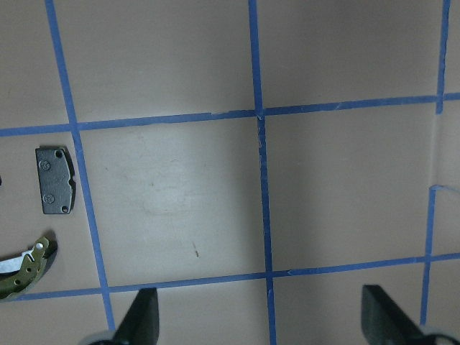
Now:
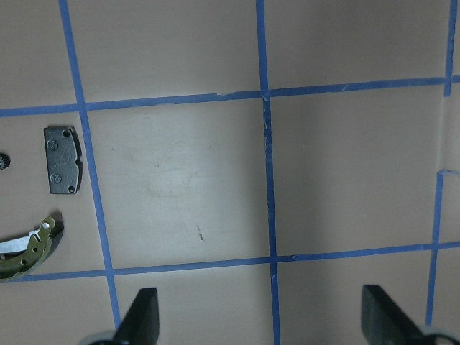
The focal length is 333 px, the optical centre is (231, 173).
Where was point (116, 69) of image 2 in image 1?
[108, 88]
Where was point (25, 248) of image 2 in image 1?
[19, 268]
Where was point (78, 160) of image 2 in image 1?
[71, 180]
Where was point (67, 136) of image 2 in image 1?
[59, 156]
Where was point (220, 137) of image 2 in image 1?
[215, 156]
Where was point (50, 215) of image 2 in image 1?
[44, 236]
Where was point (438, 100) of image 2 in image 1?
[430, 118]
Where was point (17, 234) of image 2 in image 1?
[10, 255]
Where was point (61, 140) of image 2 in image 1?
[53, 161]
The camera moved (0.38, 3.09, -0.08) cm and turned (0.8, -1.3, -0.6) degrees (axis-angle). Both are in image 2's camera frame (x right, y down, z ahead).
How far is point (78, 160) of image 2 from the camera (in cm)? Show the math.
Match in image 1: (71, 180)
Lens distortion: small
With the camera's turn undone = (71, 180) rotated by (-0.8, 1.3, 0.6) degrees = (80, 183)
Shift in y = 183 - 160 = 23 px
Pixels from centre = 183 - 173 = 10 px
Depth = (focal length * move down - pixels from centre * move ahead) / shift = (333 * 3.09 - 10 * (-0.08)) / 23 = (1028.97 - (-0.8)) / 23 = 1029.77 / 23 = 44.8 cm
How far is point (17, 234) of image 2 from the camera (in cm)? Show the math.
Match in image 1: (10, 255)
Lens distortion: small
With the camera's turn undone = (10, 255) rotated by (-0.8, 1.3, 0.6) degrees = (19, 256)
Shift in y = 256 - 234 = 22 px
Pixels from centre = 256 - 173 = 83 px
Depth = (focal length * move down - pixels from centre * move ahead) / shift = (333 * 3.09 - 83 * (-0.08)) / 22 = (1028.97 - (-6.64)) / 22 = 1035.61 / 22 = 47.1 cm
